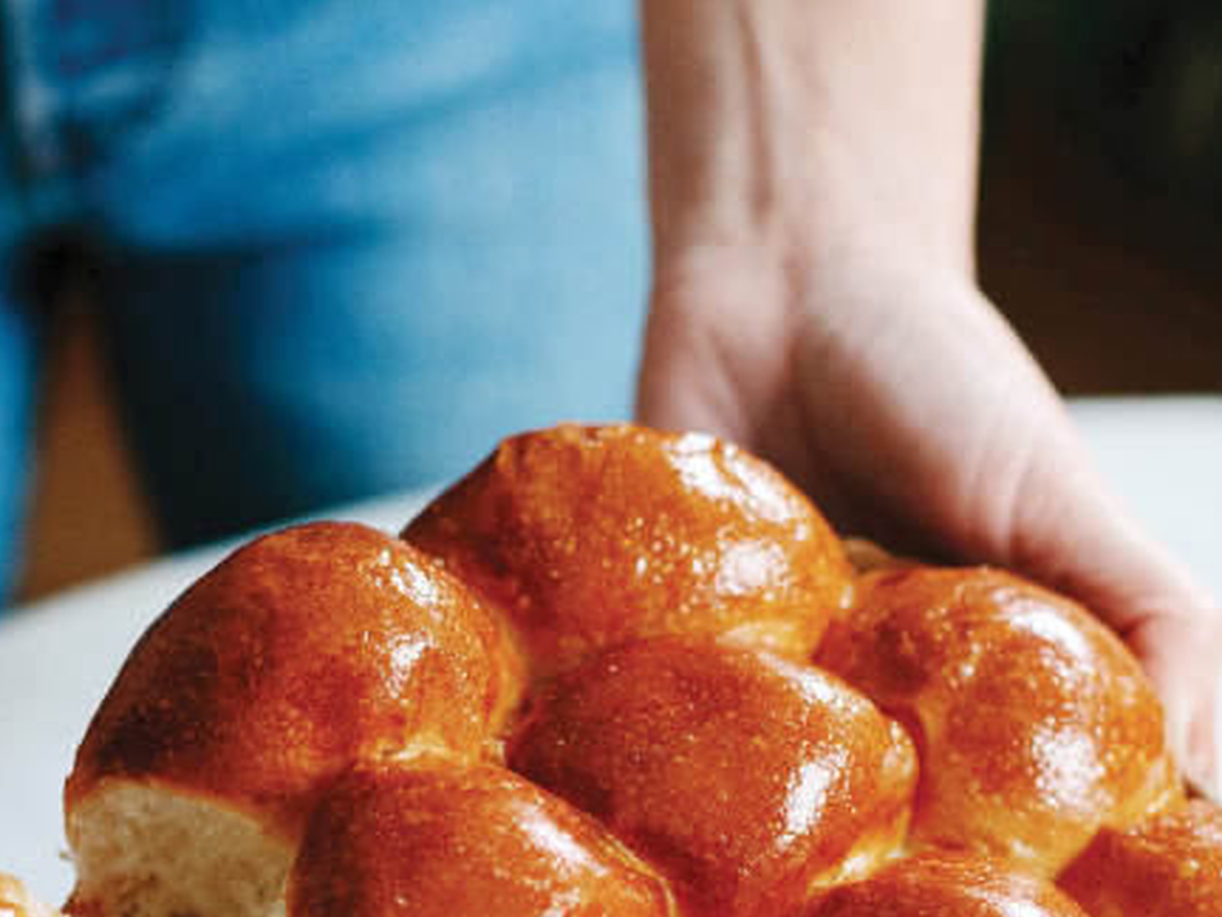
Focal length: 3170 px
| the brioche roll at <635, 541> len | 77 mm |
